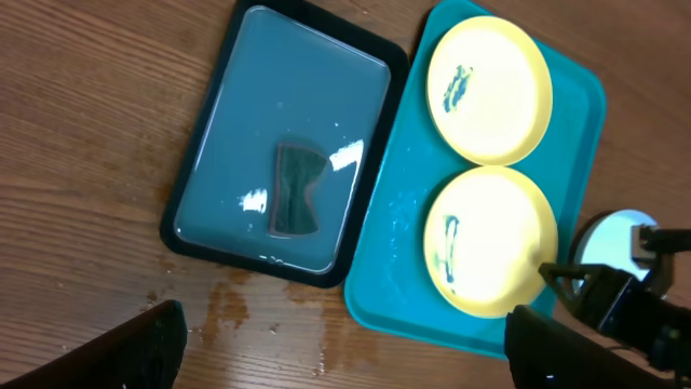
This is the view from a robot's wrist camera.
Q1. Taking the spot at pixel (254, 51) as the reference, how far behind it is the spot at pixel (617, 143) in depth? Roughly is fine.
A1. 6 inches

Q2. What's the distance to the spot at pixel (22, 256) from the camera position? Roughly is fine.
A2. 12 inches

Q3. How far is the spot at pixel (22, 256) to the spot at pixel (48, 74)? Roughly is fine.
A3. 7 inches

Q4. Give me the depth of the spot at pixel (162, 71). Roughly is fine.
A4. 13 inches

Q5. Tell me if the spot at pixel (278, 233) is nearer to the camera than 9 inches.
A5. no

